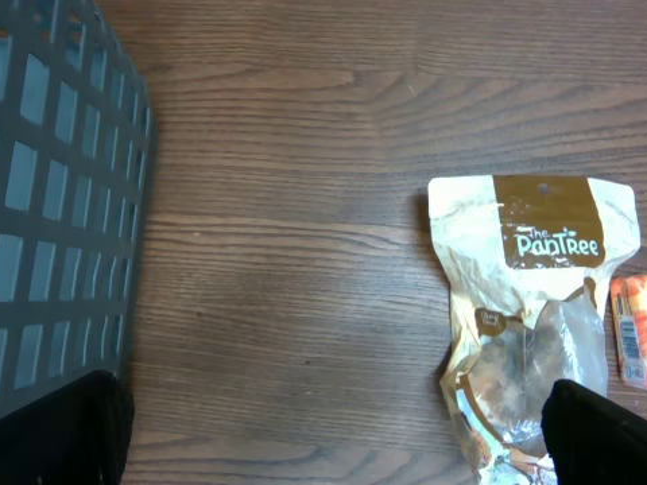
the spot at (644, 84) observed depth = 13.2in.
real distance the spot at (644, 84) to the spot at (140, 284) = 16.6in.
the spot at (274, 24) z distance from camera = 14.0in.
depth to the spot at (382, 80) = 13.6in.
